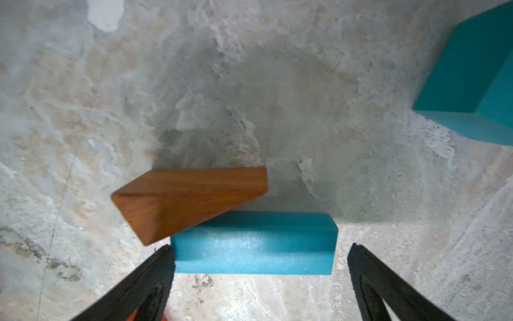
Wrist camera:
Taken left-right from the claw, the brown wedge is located 3.1 cm left.
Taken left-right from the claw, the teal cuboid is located 0.4 cm left.
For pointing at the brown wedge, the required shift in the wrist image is up.
